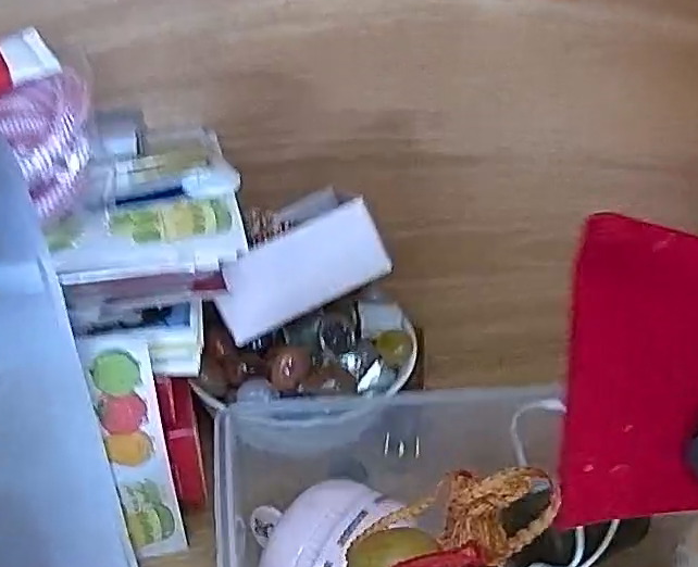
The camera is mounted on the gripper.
The estimated depth of point column 242, row 146 from the camera is 31 centimetres.
From the viewpoint of this photo, point column 448, row 150 is 34 centimetres away.
The distance separating point column 108, row 122 and point column 694, row 501 is roughly 25 centimetres.
The estimated distance from point column 448, row 150 to point column 242, row 146 is 10 centimetres.
